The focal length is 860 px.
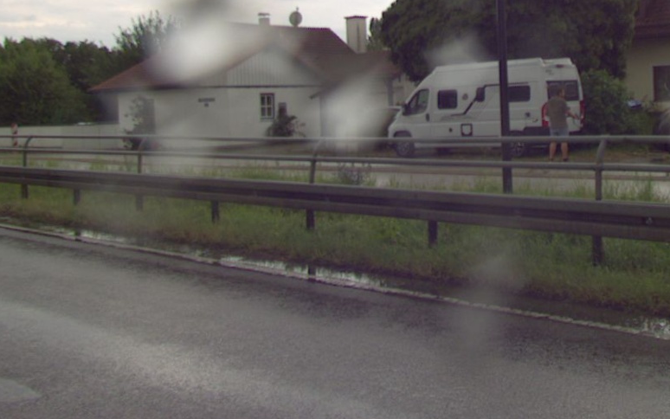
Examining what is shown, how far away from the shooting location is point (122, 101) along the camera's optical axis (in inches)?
1627

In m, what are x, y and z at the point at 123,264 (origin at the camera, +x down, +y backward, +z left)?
(0.75, -13.15, 3.07)

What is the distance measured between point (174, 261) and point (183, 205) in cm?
343

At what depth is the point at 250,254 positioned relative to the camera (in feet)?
33.3

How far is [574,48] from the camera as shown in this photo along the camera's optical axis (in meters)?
25.6

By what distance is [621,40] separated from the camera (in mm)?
27753

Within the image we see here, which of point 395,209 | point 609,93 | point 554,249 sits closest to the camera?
point 554,249

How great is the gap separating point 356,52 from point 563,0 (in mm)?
32912

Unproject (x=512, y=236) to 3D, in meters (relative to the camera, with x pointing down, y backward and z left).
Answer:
(0.29, -9.42, -1.96)

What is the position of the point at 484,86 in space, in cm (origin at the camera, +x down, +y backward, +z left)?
(-327, -2321, -409)

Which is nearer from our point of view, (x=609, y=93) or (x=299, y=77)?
(x=609, y=93)

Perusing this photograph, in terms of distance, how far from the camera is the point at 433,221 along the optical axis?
8.76 meters

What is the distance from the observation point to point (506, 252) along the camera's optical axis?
8.83 metres

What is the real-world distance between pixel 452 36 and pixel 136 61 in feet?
79.0

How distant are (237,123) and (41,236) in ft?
85.9

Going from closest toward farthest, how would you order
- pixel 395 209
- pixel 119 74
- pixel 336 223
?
pixel 395 209 → pixel 336 223 → pixel 119 74

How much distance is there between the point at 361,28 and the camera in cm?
5822

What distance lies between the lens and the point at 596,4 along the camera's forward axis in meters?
26.3

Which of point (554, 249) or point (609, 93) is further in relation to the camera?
point (609, 93)

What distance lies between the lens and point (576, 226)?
7465mm

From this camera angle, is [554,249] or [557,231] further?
[554,249]

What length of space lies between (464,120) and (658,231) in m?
17.0

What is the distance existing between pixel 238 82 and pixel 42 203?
2210cm
